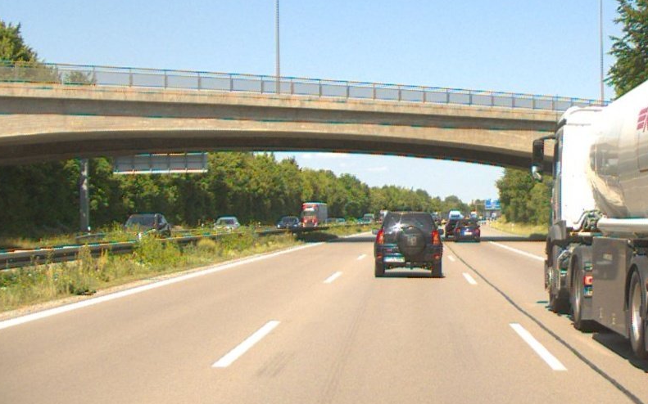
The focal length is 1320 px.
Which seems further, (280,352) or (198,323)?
(198,323)

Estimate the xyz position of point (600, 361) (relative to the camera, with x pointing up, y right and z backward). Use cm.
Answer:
(-169, 307, -1451)

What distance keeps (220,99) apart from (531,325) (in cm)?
5621

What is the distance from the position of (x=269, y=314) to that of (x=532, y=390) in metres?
9.75

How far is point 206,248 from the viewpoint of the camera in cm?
4743

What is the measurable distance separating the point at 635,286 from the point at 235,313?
8.75m

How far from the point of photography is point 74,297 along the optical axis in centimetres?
2552

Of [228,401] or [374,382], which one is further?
[374,382]

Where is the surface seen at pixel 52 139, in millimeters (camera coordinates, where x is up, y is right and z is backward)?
(3131, -14081, -70571)

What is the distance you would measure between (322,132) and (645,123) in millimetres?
65273

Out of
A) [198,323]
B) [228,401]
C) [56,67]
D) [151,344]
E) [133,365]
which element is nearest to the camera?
[228,401]

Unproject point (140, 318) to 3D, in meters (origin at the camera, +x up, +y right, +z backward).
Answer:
(-1.67, -2.72, -20.03)

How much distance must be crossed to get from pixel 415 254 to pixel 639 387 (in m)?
20.3

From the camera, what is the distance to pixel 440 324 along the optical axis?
63.6 ft

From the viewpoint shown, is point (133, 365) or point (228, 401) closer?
point (228, 401)

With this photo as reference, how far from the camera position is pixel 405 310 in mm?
22308

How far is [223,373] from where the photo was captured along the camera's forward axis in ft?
43.5

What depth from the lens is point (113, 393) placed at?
1173 centimetres

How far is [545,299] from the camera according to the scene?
25409 millimetres

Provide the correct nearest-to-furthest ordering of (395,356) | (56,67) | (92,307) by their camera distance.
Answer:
(395,356), (92,307), (56,67)

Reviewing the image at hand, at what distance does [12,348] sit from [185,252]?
30.5 metres

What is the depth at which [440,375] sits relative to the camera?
12995 mm

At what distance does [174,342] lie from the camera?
16.6 m
